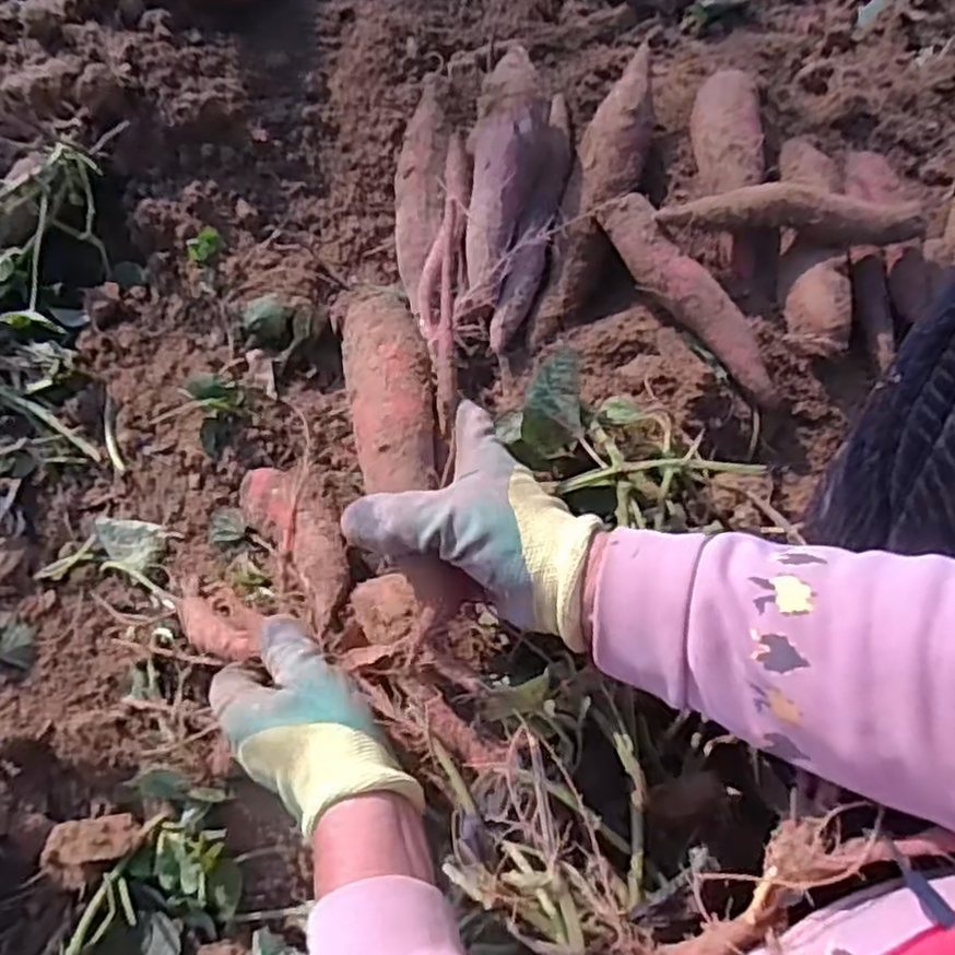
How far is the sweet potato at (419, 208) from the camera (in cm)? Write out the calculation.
Edge pixels: (436, 75), (411, 308)
Real size ≈ 20.3 cm
Apparent size = √((436 − 411)² + (308 − 75)²) = 234 px
Focal length ≈ 780 px
Depth = focal length × real size ÷ apparent size = 780 × 20.3 ÷ 234 = 67.7 cm
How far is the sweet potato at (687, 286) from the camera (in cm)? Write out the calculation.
Edge pixels: (607, 203), (778, 400)
Real size ≈ 20.9 cm
Apparent size = √((778 − 607)² + (400 − 203)²) = 261 px
Depth = focal length × real size ÷ apparent size = 780 × 20.9 ÷ 261 = 62.5 cm
